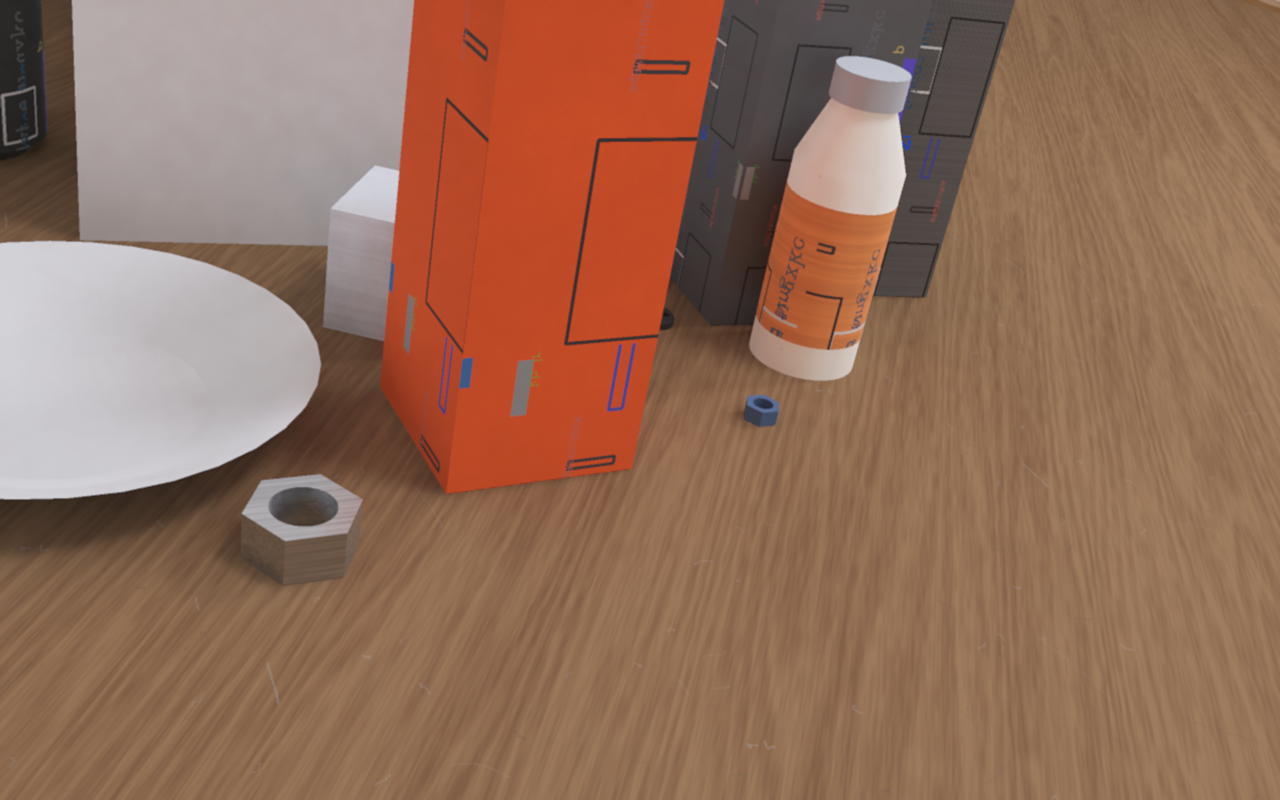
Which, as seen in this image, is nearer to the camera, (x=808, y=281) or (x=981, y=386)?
(x=808, y=281)

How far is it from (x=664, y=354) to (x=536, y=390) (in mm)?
131

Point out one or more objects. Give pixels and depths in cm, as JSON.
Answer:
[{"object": "nut", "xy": [297, 545], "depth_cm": 41.2}]

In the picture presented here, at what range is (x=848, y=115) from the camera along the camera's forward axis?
54.5 centimetres

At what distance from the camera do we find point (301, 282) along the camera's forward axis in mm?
590

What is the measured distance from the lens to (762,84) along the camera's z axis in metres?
0.565

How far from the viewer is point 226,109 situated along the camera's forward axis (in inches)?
22.82

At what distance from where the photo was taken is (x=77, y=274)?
0.530 meters

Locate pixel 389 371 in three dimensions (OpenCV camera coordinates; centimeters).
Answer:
(-9.2, -1.1, 51.4)

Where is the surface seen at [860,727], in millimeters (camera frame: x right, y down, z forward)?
(64, 96, 407)

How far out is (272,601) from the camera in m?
0.411

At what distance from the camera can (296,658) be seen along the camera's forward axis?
392mm

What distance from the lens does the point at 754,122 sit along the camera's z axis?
1.880ft

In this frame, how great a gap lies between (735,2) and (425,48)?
0.180m

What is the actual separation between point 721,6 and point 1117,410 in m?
0.295

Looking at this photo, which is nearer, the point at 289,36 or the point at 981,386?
the point at 289,36

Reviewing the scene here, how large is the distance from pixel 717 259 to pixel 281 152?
7.59 inches
